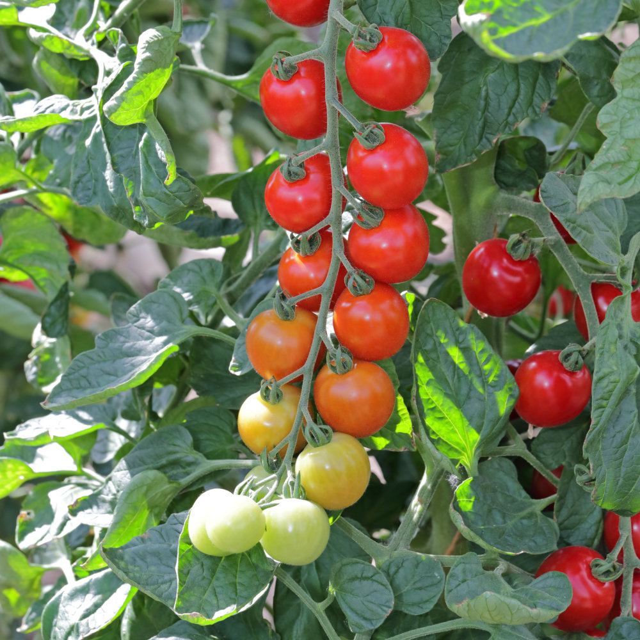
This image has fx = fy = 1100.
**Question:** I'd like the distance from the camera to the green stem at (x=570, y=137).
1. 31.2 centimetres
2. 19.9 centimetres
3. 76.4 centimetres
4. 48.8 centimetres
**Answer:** 4

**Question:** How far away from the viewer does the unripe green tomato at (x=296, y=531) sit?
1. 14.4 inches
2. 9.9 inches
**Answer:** 1

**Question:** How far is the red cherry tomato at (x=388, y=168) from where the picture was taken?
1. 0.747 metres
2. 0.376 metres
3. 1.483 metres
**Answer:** 2

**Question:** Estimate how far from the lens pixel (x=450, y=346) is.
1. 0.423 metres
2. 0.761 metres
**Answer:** 1

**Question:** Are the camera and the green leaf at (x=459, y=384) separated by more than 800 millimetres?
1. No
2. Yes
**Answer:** 1

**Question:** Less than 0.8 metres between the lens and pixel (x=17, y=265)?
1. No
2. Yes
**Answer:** 2

